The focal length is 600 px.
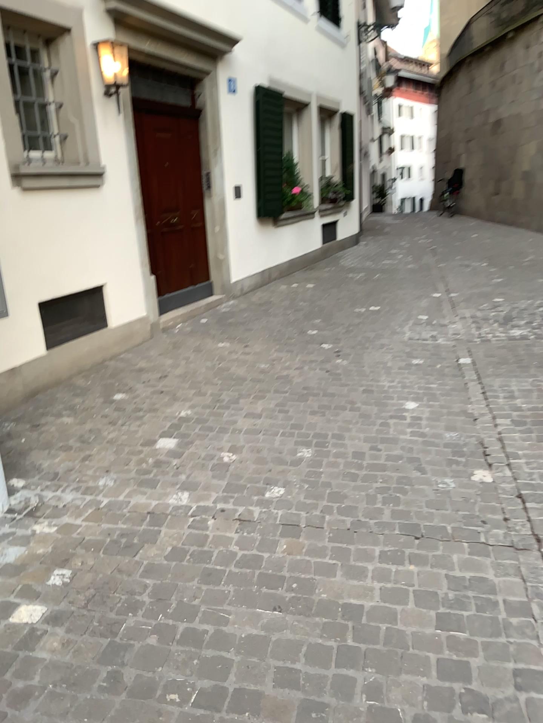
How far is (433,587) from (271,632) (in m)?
0.63

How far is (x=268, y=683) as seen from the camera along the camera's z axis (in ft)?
5.95

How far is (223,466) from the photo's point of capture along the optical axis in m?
3.14

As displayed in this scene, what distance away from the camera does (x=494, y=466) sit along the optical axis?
3070mm

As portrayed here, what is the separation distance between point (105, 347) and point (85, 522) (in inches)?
94.0

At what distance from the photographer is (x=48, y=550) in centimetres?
247

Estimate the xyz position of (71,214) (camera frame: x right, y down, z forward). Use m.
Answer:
(-1.49, -1.07, 4.45)

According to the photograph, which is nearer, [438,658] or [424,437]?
[438,658]

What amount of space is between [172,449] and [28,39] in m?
2.90

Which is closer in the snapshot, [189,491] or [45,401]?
[189,491]

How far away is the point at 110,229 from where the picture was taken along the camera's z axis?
4953mm

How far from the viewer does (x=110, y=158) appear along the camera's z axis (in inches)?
196

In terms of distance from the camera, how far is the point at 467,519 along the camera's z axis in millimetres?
2621

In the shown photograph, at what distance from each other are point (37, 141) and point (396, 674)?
3.92 m

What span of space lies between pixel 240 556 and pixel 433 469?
3.81 feet

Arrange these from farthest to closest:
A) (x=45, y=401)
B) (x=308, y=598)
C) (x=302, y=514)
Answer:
(x=45, y=401), (x=302, y=514), (x=308, y=598)

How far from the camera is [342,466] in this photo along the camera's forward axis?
311 cm

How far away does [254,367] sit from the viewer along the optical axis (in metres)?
4.59

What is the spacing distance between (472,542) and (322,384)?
1.92 m

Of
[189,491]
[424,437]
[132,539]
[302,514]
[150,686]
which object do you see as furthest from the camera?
[424,437]

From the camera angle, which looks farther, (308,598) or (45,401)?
(45,401)

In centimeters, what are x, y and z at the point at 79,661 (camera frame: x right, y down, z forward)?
(-62, 96, 192)

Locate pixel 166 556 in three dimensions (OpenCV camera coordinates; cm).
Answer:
(-42, 79, 242)
